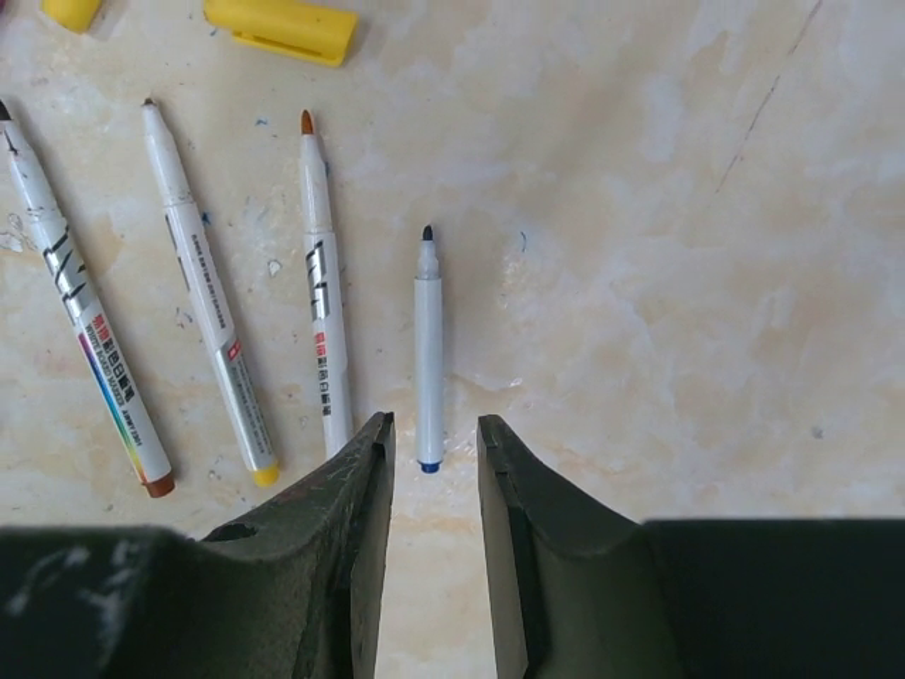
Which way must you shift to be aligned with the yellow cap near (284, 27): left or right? left
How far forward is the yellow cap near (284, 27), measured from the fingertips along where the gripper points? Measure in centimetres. 8.6 centimetres
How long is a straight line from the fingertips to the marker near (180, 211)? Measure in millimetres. 102 millimetres
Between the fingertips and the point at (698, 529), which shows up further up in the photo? the fingertips
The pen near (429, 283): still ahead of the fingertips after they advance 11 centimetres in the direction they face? no
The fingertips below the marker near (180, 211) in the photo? yes
